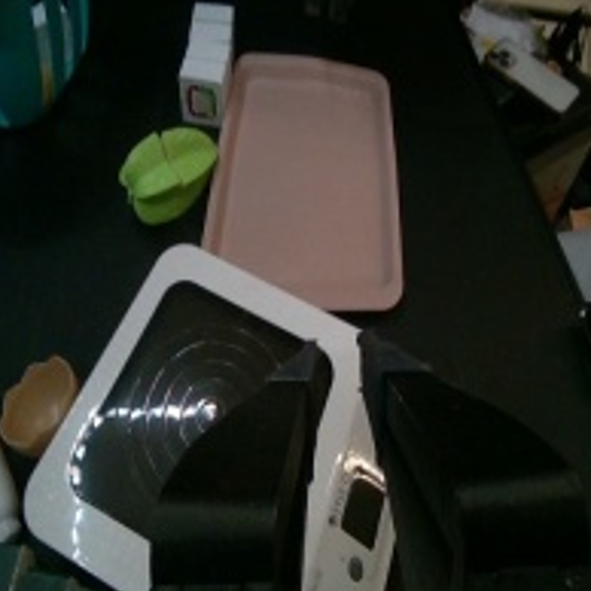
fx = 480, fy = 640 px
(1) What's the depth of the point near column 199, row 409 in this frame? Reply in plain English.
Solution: Its depth is about 10.3 inches.
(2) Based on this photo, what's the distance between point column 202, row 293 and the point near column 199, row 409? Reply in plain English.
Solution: I'd say 2.3 inches.
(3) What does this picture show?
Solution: A black two-fingered gripper reaches over a white-framed device with a dark panel on a black table, with a shallow tray, a star fruit-like object, small white boxes and a scalloped-edge cup nearby.
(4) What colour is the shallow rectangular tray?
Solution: The tray is pale pink.
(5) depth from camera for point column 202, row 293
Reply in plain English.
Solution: That's 11.6 inches.
